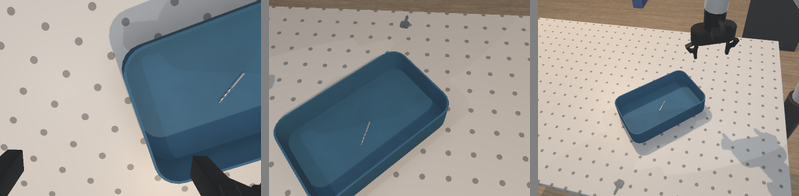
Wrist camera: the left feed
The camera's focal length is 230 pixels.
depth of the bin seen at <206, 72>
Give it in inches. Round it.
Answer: Approximately 14 inches
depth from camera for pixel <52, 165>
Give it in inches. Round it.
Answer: Approximately 15 inches
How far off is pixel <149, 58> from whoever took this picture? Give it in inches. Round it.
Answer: Approximately 13 inches
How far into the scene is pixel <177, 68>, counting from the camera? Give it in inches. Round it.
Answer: Approximately 14 inches
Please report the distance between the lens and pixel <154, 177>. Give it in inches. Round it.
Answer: Approximately 15 inches
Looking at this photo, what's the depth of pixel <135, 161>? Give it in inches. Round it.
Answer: Approximately 15 inches
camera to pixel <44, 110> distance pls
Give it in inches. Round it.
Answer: Approximately 14 inches
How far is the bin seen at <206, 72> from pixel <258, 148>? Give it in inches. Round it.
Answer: Approximately 5 inches
